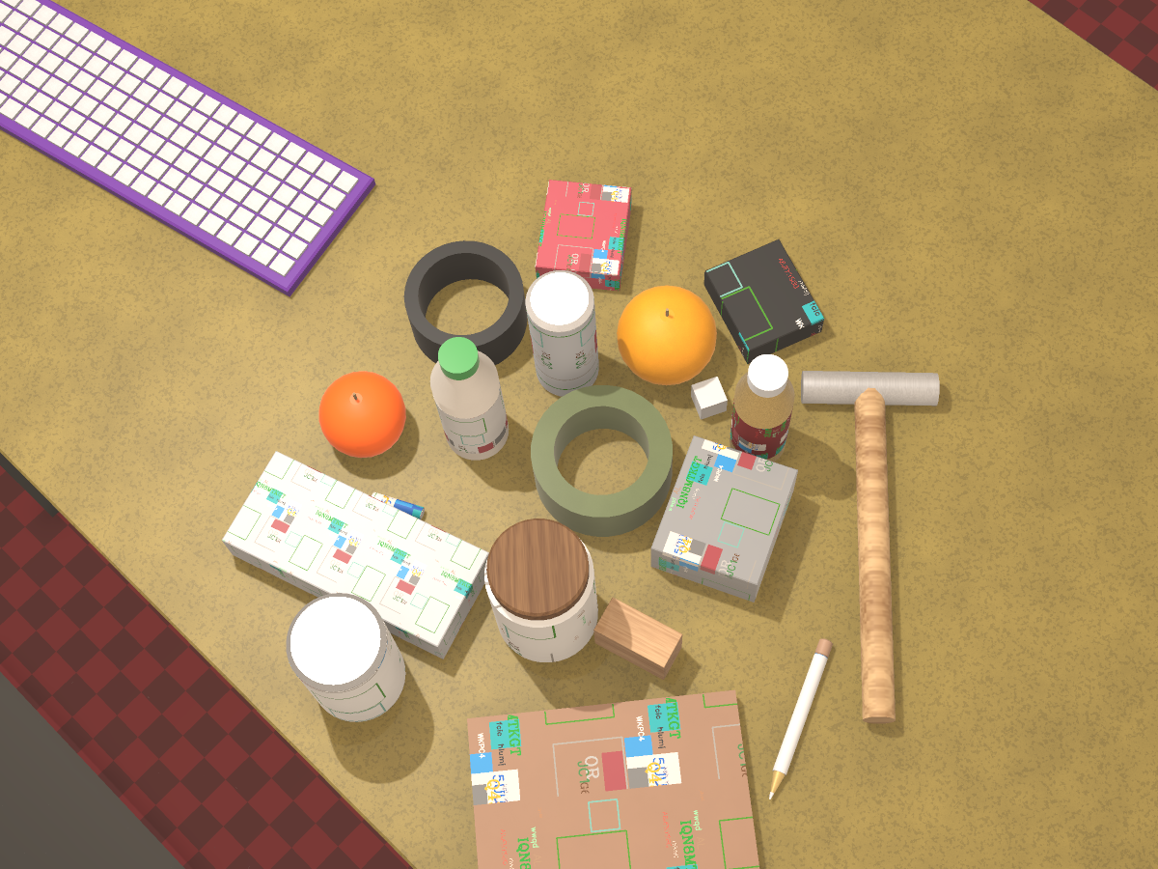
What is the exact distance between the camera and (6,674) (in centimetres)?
232.3

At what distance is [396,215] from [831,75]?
411mm

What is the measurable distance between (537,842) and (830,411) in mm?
425

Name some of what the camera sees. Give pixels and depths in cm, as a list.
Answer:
- box (585,232): 143.6 cm
- block (708,398): 138.3 cm

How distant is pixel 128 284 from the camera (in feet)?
4.82

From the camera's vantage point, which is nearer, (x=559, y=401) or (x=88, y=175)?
(x=559, y=401)

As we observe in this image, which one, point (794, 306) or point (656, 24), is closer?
point (794, 306)

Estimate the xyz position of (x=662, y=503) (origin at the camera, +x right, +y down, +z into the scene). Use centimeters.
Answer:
(6.8, 5.6, 137.3)

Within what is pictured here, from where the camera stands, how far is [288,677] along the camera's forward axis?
4.374ft

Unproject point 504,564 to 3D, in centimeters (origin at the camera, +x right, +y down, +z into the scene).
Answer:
(-5.4, 9.4, 122.6)

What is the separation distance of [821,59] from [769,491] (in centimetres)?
44.0

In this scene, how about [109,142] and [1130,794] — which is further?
[109,142]

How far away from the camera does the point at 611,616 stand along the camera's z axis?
1299 millimetres

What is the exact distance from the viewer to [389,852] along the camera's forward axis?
2.21 m

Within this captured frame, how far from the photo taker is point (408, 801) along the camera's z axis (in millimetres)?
1293

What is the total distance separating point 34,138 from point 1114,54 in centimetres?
175.4

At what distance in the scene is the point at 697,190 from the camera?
1.48 m

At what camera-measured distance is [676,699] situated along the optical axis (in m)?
1.30
